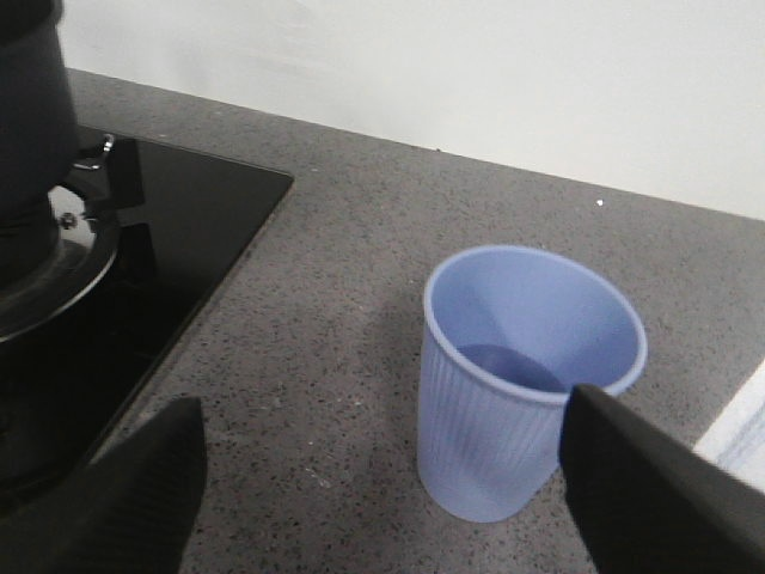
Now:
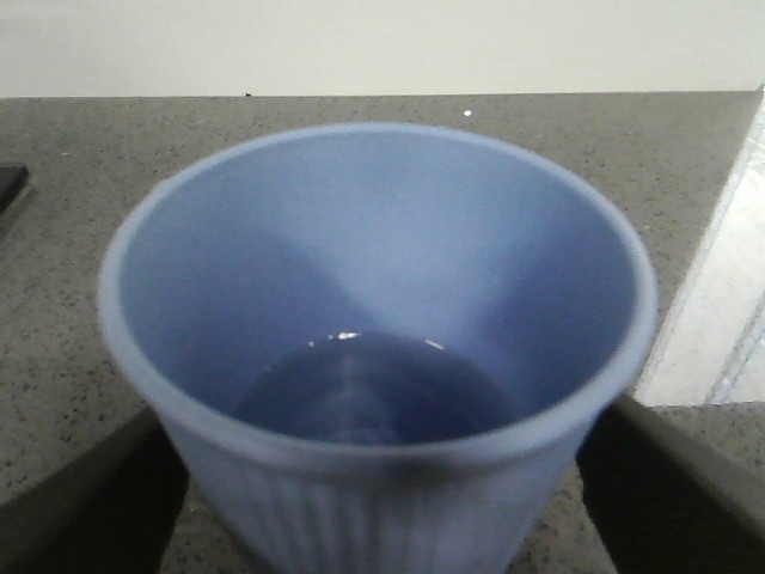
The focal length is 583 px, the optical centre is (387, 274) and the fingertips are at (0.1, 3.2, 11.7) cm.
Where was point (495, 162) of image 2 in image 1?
[587, 283]
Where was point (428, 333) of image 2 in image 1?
[532, 354]
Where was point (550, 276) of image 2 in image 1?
[605, 346]
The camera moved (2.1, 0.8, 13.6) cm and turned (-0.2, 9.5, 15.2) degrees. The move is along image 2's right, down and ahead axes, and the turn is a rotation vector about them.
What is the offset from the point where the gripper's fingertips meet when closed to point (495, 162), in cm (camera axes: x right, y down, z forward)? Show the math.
Match in image 1: (587, 283)
Lens distortion: small
Without the rotation = (587, 283) rotated by (0.2, -9.5, -15.2) degrees = (480, 242)
Disparity in y = 242 − 162 = 80 px
Pixels from centre = 242 − 274 = -32 px
Depth = (focal length × move down − pixels from centre × move ahead) ÷ disparity = (583 × 0.8 − (-32) × 13.6) ÷ 80 = (466.4 − (-435.2)) ÷ 80 = 901.6 ÷ 80 = 11.3 cm
Right of the camera = (x − centre x) × depth ÷ focal length = (495 − 387) × 11.3 ÷ 583 = 2.1 cm
Down from the camera = (y − centre y) × depth ÷ focal length = (162 − 274) × 11.3 ÷ 583 = -2.2 cm
Offset = (right, down, depth) − fingertips = (2.1, -2.2, 11.3) − (0.1, 3.2, 11.7) = (2.0, -5.4, -0.4) cm
Between the fingers? no
